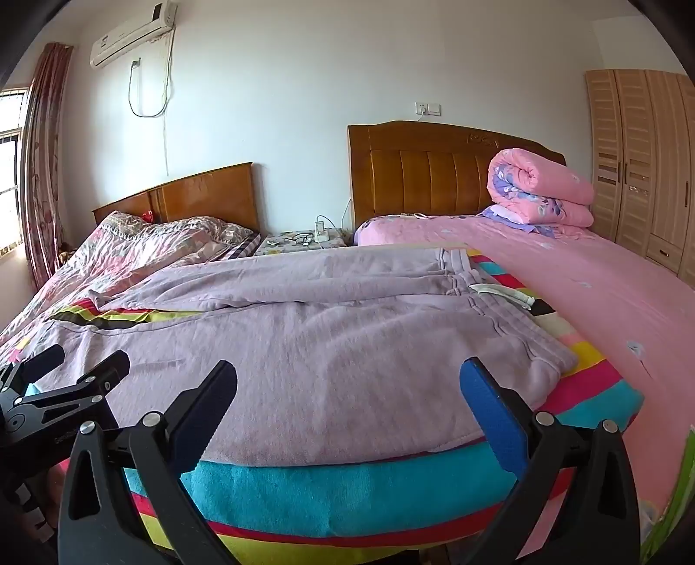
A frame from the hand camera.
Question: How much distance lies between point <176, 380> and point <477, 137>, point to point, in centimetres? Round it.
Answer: Roughly 193 centimetres.

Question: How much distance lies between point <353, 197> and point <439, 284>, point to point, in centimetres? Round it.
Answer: Roughly 129 centimetres.

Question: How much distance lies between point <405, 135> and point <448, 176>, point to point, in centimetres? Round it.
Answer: Roughly 37 centimetres.

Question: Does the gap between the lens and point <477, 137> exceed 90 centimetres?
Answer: Yep.

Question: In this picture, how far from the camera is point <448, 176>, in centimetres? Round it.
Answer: Roughly 148 centimetres.

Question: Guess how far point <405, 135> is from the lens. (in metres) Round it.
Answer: Roughly 1.42 metres.

